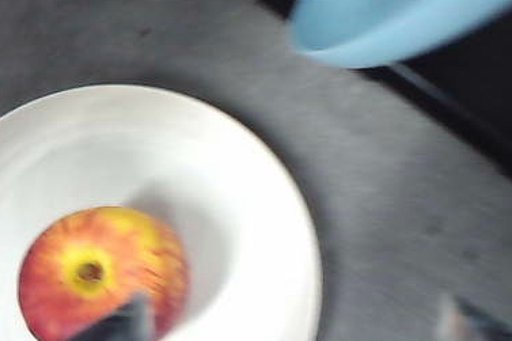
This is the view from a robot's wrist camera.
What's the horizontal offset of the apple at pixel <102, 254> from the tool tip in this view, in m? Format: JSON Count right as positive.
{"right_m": -0.078}
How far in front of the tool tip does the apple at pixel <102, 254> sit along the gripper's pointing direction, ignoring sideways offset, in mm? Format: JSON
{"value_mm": 109}
